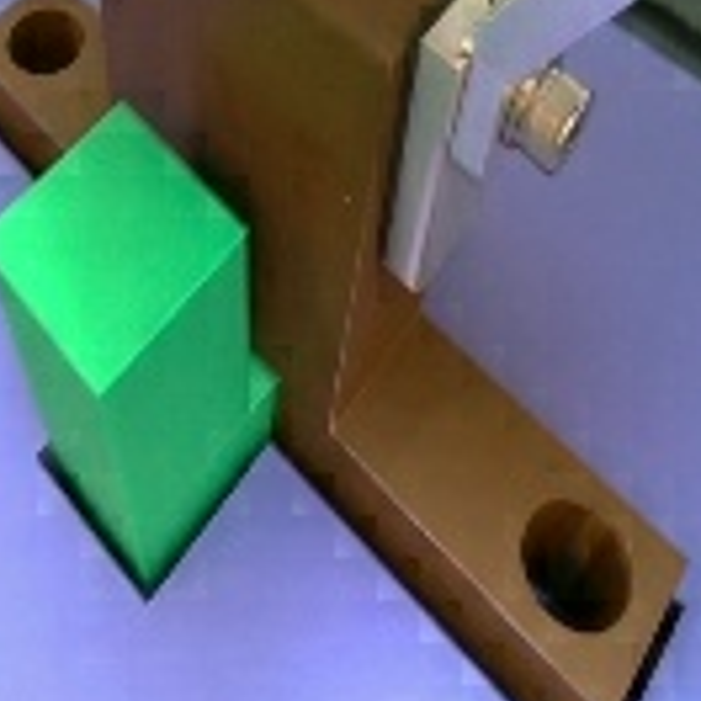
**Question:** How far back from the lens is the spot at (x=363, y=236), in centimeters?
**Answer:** I'd say 12.9 cm.

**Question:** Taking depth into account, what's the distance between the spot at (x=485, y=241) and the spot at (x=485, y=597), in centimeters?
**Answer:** They're about 6.6 cm apart.

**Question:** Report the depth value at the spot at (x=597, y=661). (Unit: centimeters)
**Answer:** The spot at (x=597, y=661) sits about 15.3 cm away.

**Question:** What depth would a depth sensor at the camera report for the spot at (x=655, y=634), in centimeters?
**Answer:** It's about 17.1 cm away.

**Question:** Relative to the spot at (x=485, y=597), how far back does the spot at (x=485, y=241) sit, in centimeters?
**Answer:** My estimate is 4.0 cm.

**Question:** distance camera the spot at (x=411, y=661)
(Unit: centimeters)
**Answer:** Looks like 15.9 cm.

